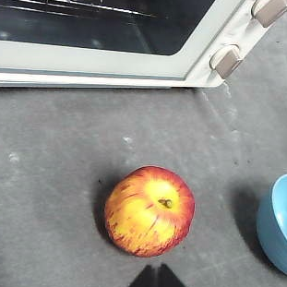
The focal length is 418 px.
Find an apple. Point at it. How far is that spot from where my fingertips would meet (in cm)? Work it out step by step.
Where the fingertips would meet: pixel (160, 275), depth ≈ 12.3 cm
Apple: pixel (149, 212), depth ≈ 33.1 cm
Forward = object depth − fingertip depth = 33.1 − 12.3 = 20.8 cm
Right of the fingertips ≈ -0.7 cm
Down from the fingertips ≈ 0.0 cm
Straight-line distance = √(forward² + right² + down²) = √(20.8² + (-0.7)² + 0.0²) = 20.8 cm
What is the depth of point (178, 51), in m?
0.45
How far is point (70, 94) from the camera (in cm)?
44.3
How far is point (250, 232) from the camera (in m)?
0.47
